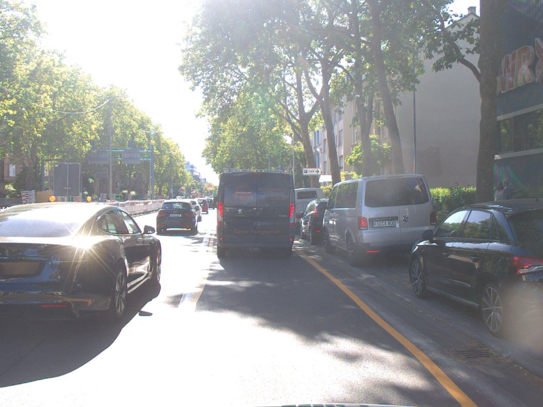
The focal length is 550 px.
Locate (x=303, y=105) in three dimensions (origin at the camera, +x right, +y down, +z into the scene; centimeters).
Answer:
(240, -694, 4056)

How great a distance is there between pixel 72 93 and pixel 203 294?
5403cm

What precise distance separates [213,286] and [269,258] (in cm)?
446

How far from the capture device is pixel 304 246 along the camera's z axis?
57.9ft

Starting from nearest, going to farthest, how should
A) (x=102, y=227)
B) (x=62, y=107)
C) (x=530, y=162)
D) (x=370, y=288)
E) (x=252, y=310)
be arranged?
(x=102, y=227), (x=252, y=310), (x=370, y=288), (x=530, y=162), (x=62, y=107)

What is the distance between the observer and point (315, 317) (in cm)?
712

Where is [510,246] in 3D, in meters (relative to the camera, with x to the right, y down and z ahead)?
(2.62, 0.45, 5.90)

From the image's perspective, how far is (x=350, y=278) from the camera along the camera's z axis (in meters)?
10.7

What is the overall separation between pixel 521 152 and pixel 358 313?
19125 mm

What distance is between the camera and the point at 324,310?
7.63m

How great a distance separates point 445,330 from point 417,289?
7.32ft

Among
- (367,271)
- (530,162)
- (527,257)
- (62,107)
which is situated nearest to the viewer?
(527,257)

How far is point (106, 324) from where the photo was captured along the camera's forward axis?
21.3 ft

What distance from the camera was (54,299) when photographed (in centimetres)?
574

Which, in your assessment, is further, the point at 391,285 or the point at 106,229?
the point at 391,285

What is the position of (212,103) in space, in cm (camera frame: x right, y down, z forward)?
(-432, -696, 4036)

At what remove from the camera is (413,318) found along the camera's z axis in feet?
23.4

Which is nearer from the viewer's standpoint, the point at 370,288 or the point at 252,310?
the point at 252,310

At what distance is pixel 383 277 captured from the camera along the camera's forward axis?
1057cm

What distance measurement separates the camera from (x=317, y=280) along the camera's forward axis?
409 inches

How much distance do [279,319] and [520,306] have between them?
10.00 feet

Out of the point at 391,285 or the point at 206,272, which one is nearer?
the point at 391,285

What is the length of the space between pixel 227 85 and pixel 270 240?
2537 cm
